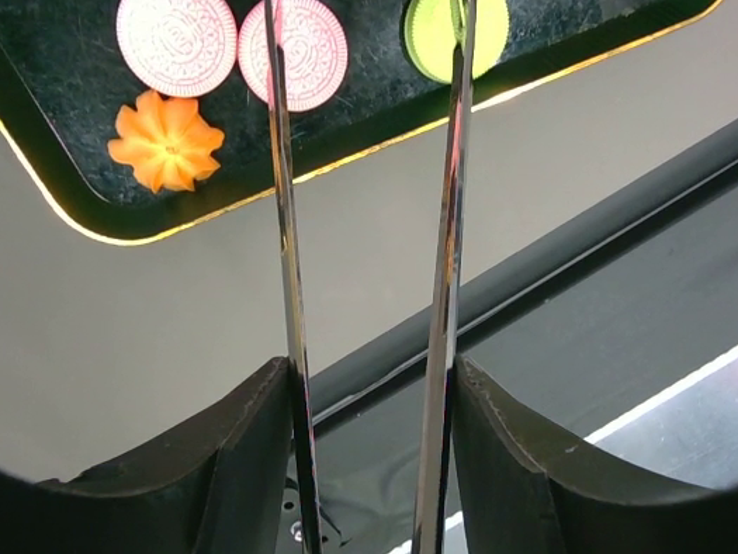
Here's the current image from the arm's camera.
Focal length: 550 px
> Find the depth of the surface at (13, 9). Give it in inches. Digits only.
8
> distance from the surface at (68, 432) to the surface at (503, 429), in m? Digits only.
0.28
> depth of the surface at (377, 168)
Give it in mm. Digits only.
269
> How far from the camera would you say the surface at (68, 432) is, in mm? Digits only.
289
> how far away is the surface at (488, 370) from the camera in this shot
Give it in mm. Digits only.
335
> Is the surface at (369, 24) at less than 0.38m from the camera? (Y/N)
Y
